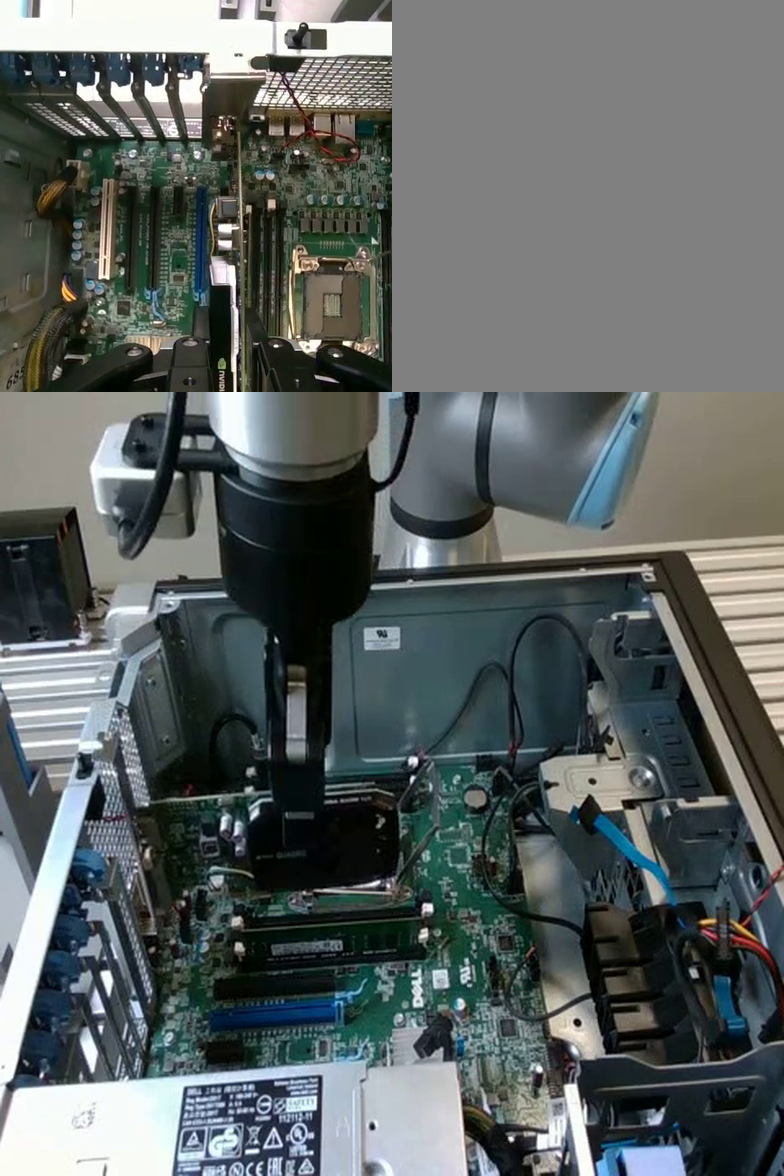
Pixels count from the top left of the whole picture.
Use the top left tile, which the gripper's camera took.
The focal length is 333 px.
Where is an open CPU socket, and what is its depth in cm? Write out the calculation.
Position in the image: (335, 304)
Edge pixels: (288, 300), (377, 300)
Span in the image = 377 - 288 = 89 px
True span: about 7.8 cm
Depth = focal length * true span / span in the image = 333 * 7.8 / 89 = 29.2 cm
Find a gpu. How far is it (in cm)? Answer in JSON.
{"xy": [222, 320], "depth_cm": 11.8}
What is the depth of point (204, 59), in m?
0.184
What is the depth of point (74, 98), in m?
0.199
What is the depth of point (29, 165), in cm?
23.8
